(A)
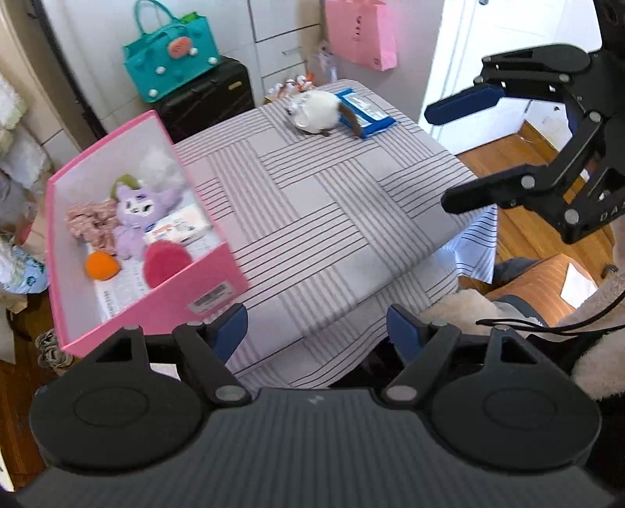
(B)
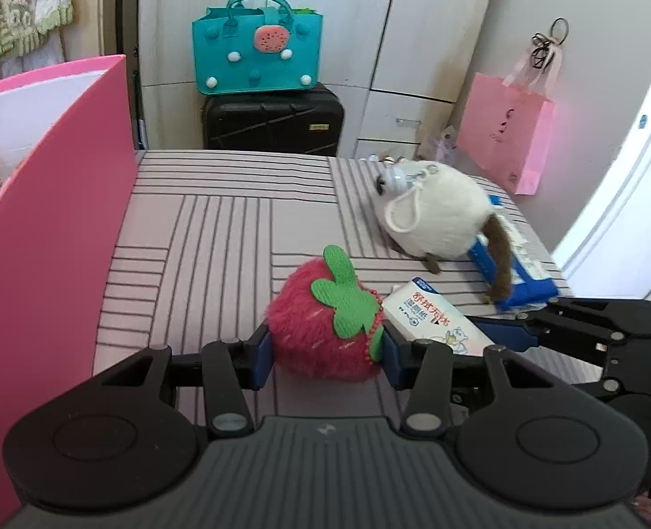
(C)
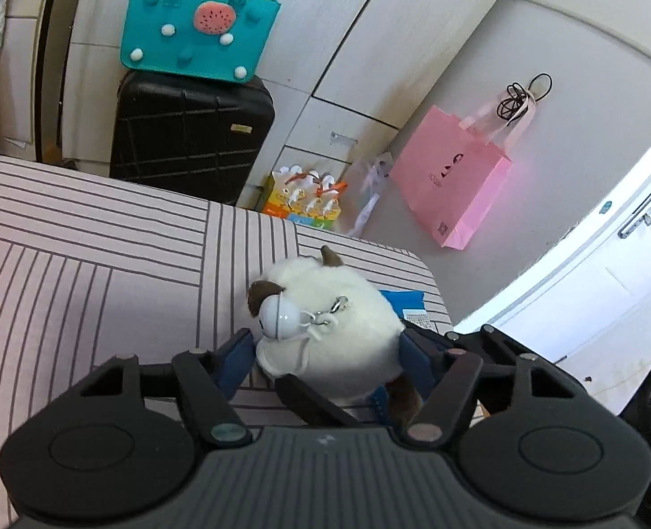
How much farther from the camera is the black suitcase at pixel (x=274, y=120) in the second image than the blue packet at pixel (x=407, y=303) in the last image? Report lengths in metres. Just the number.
0.470
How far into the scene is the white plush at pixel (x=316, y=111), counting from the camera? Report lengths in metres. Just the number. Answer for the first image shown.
0.415
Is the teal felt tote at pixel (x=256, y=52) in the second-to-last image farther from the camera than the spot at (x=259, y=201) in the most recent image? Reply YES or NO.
NO
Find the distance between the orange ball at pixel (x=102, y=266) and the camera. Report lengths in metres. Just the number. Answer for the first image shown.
0.314
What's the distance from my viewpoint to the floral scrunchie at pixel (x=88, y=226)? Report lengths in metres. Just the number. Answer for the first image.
0.315
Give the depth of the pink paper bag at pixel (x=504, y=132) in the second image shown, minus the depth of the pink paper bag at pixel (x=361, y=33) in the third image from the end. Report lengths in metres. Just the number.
-0.121
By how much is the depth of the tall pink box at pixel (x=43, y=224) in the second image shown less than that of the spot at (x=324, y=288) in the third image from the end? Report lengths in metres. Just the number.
0.232
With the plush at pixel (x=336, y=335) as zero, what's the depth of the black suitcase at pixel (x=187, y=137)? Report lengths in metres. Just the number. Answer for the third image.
0.491
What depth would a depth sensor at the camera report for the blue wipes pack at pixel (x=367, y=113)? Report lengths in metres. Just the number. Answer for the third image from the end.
0.467
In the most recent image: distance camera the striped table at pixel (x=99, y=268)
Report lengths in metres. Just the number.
0.158
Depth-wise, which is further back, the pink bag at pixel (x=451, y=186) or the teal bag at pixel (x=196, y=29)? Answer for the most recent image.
pink bag
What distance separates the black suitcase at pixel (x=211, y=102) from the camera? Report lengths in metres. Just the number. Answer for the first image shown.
0.869
